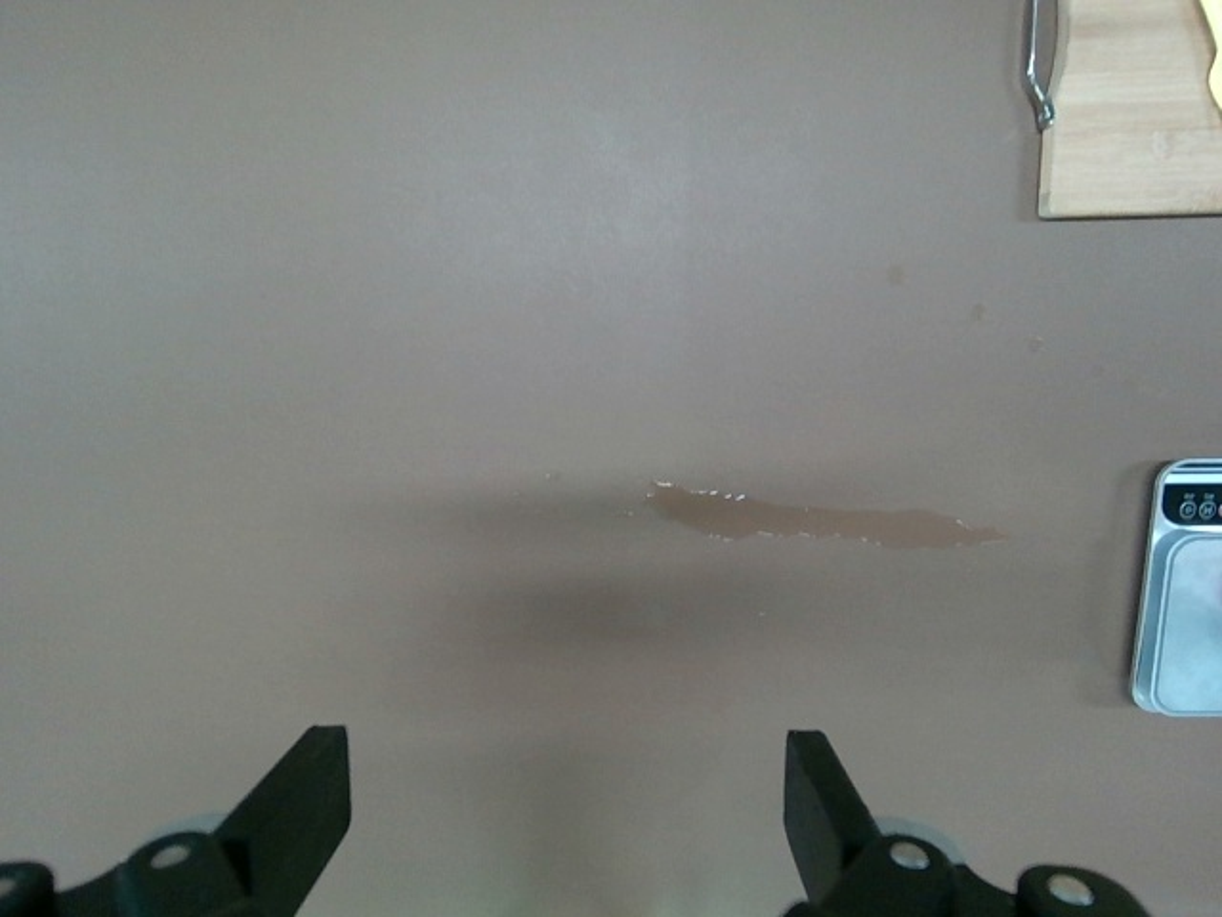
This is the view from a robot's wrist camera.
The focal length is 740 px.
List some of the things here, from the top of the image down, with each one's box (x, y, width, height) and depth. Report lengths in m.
wooden cutting board: [1039, 0, 183, 218], 0.512 m
silver digital kitchen scale: [1132, 458, 90, 258], 0.559 m
brown liquid spill: [647, 481, 357, 67], 0.576 m

